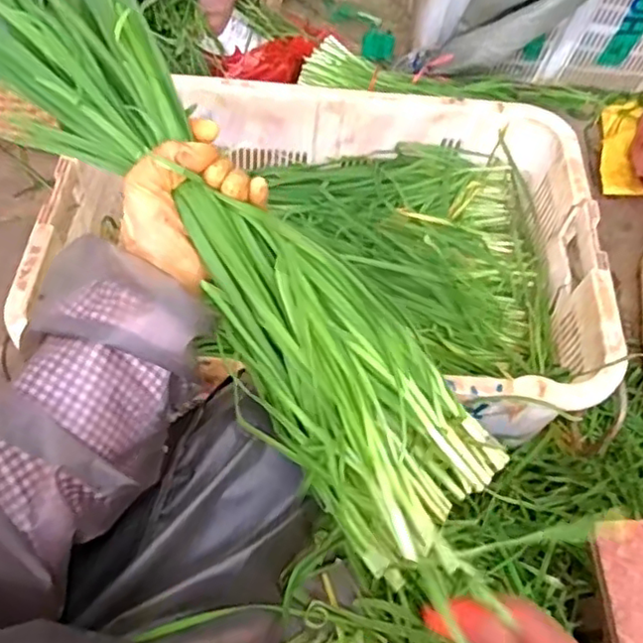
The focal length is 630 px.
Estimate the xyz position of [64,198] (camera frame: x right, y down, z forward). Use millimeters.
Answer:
(-319, -149, 780)

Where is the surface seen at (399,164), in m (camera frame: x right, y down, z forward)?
(0.109, -0.224, 0.948)

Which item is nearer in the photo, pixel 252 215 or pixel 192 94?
pixel 252 215

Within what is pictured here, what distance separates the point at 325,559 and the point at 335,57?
3.058 feet

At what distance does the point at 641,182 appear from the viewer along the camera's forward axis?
4.318ft

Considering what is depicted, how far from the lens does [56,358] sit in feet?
1.257

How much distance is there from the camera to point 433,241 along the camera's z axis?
0.875 metres

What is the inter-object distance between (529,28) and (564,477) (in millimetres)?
830

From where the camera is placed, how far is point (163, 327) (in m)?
0.395

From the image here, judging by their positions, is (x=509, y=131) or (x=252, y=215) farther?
(x=509, y=131)

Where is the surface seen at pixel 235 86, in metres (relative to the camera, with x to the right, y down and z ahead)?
(-0.123, -0.321, 0.901)

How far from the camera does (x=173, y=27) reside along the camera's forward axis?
4.260 ft

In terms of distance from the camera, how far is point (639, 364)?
1.132 m

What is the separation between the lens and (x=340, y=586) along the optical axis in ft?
1.657

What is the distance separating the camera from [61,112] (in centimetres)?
43.2

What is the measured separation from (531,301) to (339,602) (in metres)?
0.515

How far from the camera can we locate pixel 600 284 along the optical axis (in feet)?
2.471

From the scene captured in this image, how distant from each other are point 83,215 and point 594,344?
25.48 inches

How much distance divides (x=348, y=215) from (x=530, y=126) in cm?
28.1

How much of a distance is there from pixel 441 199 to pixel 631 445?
0.490m
